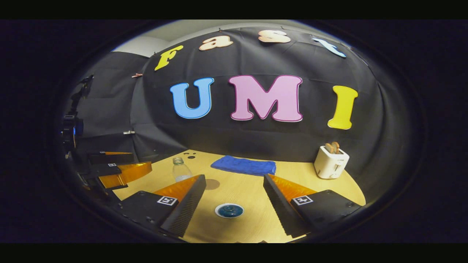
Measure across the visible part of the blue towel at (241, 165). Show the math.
True size ~ 38.5 cm
Opposite edges: (214, 162), (275, 169)
Apparent size = sqrt((275 - 214)**2 + (169 - 162)**2) = 61 px
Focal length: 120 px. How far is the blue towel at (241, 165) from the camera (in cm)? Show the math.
Depth = focal length * true size / apparent size = 120 * 38.5 / 61 = 75.7 cm
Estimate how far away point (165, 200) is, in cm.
7.1
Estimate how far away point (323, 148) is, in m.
0.597
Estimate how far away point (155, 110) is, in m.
0.919
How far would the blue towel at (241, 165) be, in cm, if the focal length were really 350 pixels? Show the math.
Depth = focal length * true size / apparent size = 350 * 38.5 / 61 = 220.9 cm
